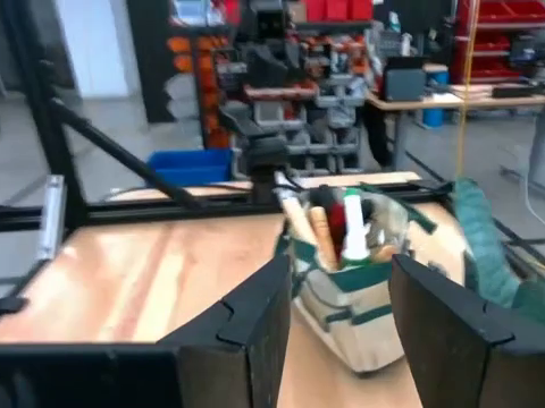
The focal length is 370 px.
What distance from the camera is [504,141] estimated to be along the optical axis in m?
3.786

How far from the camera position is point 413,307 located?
0.084 m

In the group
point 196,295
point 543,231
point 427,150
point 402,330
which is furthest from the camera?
point 427,150

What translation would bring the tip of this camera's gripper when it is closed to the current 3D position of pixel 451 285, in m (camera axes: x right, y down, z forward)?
(0.021, -0.001, -0.027)

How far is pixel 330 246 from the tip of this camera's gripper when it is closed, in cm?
28.5

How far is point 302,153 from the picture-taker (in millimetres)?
2411

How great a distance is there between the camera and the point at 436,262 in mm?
559

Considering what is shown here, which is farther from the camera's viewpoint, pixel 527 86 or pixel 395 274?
pixel 527 86

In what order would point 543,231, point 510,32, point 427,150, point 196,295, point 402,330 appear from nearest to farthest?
point 402,330 < point 196,295 < point 543,231 < point 427,150 < point 510,32

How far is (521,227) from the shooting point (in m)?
2.222

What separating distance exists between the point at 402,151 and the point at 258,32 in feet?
7.598

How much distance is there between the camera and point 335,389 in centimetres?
37.3

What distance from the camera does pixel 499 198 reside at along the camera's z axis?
8.559 feet

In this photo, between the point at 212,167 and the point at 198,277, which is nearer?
the point at 198,277

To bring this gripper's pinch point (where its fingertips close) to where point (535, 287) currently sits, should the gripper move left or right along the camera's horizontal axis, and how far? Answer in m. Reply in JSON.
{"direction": "right", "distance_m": 0.125}

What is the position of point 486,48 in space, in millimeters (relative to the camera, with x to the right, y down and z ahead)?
(2463, -1799, 4029)

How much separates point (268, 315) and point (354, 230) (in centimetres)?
31.2

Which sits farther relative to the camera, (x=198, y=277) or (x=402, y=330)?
(x=198, y=277)

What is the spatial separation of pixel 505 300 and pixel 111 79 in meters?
5.215

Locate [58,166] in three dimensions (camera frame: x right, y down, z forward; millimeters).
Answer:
(-381, -68, 689)

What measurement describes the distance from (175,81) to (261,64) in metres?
2.360

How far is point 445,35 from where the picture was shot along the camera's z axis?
13.343 ft

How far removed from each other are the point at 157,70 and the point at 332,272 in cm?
432.1

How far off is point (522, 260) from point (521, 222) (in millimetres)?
2148

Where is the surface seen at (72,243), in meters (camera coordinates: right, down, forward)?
(-0.358, 0.071, 0.688)

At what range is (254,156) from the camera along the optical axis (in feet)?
2.265

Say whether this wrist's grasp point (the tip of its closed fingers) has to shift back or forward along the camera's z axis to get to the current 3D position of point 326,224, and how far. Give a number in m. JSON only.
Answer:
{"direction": "forward", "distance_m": 0.307}
